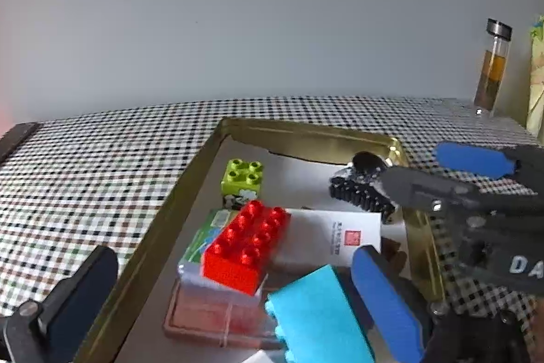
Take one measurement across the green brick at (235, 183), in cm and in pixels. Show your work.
Actual span ≈ 3.1 cm
Endpoints: (221, 181), (260, 187)
Span in the image = sqrt((260 - 221)^2 + (187 - 181)^2) = 39 px
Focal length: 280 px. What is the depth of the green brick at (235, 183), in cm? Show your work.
Depth = focal length * actual span / span in the image = 280 * 3.1 / 39 = 22.3 cm
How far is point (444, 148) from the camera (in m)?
0.150
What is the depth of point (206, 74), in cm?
46.2
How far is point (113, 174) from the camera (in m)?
0.315
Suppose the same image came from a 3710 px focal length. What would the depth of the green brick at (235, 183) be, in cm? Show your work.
Depth = focal length * actual span / span in the image = 3710 * 3.1 / 39 = 294.9 cm
